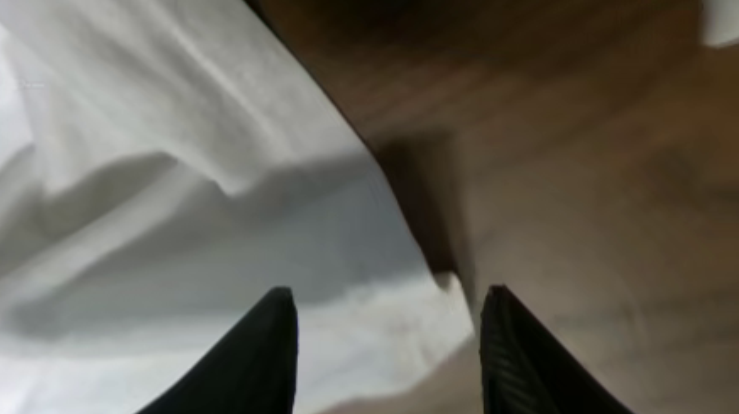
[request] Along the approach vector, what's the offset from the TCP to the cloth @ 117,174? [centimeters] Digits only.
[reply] 7
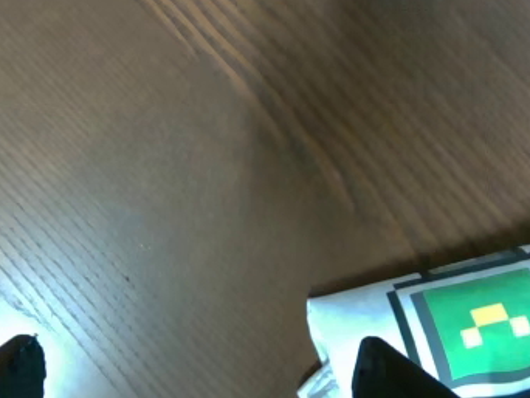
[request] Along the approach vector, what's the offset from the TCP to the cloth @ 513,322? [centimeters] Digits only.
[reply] 14
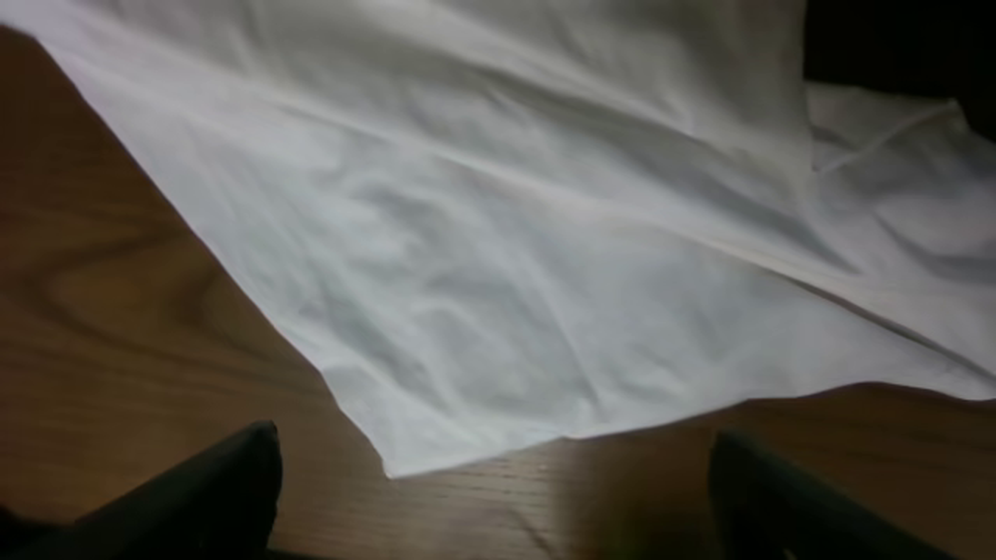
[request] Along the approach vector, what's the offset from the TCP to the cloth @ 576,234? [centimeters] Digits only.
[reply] 16
